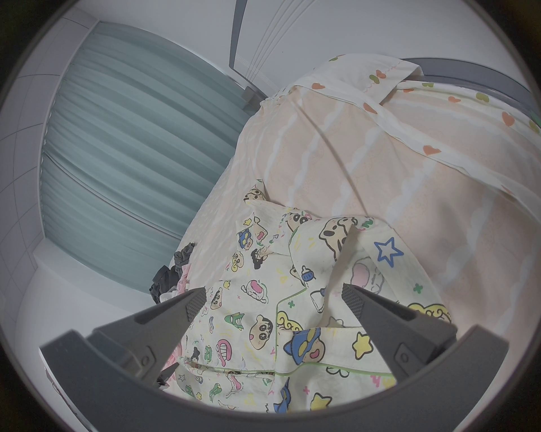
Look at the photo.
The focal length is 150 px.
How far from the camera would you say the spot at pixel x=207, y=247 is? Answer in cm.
54.5cm
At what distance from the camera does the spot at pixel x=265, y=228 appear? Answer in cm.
22.8cm
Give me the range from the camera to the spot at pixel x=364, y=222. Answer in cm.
12.0cm
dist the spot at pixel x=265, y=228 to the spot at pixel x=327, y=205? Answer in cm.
10.2cm
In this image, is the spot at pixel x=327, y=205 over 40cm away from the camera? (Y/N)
N
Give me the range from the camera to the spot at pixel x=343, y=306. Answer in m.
0.118m
